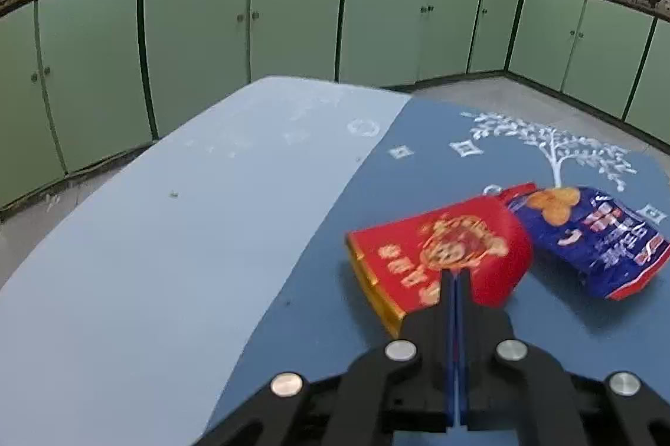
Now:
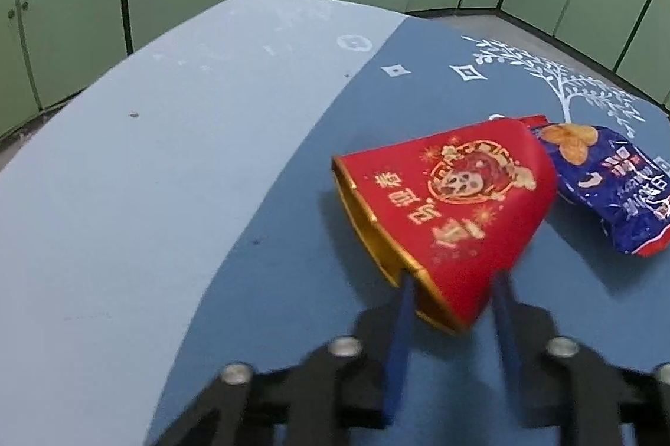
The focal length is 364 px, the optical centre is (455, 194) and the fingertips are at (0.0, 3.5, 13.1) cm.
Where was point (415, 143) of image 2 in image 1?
[413, 220]
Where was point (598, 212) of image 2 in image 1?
[575, 266]
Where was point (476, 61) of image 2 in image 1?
[473, 136]
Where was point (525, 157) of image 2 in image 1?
[500, 228]
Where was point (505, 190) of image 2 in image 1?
[480, 257]
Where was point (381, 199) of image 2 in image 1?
[382, 267]
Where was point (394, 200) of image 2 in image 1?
[392, 268]
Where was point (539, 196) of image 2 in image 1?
[514, 258]
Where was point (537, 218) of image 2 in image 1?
[514, 277]
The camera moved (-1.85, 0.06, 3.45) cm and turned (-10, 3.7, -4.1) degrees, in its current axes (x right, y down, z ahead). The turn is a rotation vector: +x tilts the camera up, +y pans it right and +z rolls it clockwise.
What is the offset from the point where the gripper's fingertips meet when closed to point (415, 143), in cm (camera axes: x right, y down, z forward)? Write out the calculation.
Same point in image 1: (413, 220)
Lens distortion: small
With the camera's turn undone = (413, 220) rotated by (10, -3.7, 4.1) degrees = (389, 152)
Parallax in x = 389 - 415 = -26 px
Pixels from centre = 389 - 455 = -66 px
Depth = (focal length · move right - pixels from centre · move ahead) / parallax = (364 · (-1.85) - (-66) · 3.45) / (-26) = (-673.4 - (-227.7)) / (-26) = -445.7 / (-26) = 17.1 cm
Right of the camera = (x - centre x) · depth / focal length = (415 - 455) · 17.1 / 364 = -1.9 cm
Down from the camera = (y - centre y) · depth / focal length = (143 - 194) · 17.1 / 364 = -2.4 cm
From the fingertips = (right, down, depth) - fingertips = (-1.9, -2.4, 17.1) - (0.0, 3.5, 13.1) = (-1.9, -5.9, 4.0) cm
Between the fingers? no
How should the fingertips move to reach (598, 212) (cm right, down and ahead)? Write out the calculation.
Same point in image 1: (575, 266)
Lens distortion: small
With the camera's turn undone = (575, 266) rotated by (10, -3.7, 4.1) degrees = (544, 208)
Parallax in x = 544 - 598 = -54 px
Pixels from centre = 544 - 455 = 89 px
Depth = (focal length · move right - pixels from centre · move ahead) / parallax = (364 · (-1.85) - 89 · 3.45) / (-54) = (-673.4 - 307.05) / (-54) = -980.45 / (-54) = 18.2 cm
Right of the camera ≈ 7.5 cm
Down from the camera ≈ 1.0 cm
From the fingertips = (right, down, depth) - fingertips = (7.5, 1.0, 18.2) - (0.0, 3.5, 13.1) = (7.5, -2.5, 5.1) cm
Between the fingers? no
